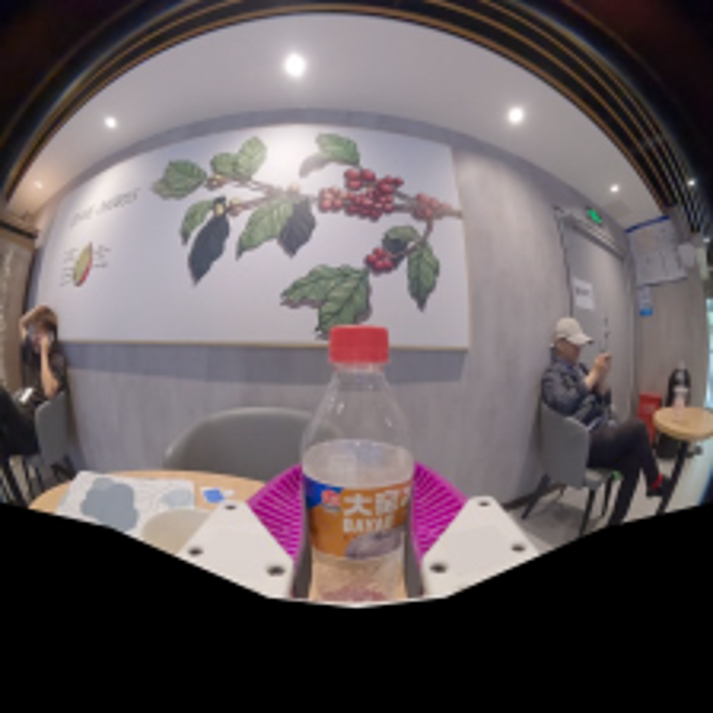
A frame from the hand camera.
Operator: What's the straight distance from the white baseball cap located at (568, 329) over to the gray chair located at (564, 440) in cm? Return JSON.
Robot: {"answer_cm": 64.4}
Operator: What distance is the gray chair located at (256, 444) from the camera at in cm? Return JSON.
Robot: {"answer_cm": 99.6}
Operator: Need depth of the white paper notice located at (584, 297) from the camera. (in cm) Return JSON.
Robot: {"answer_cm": 149.8}
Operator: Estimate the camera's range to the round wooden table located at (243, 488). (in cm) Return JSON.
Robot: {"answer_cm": 41.2}
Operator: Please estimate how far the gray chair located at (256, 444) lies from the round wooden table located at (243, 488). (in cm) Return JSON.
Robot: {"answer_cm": 62.7}
